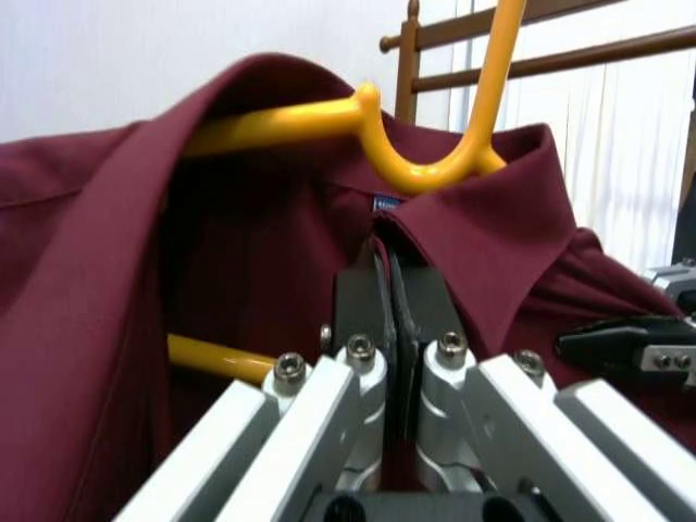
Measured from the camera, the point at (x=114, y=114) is 49.5 centimeters away.
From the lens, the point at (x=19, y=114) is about 42.1 centimeters away.
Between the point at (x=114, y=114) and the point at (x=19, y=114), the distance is 10.2 centimeters.
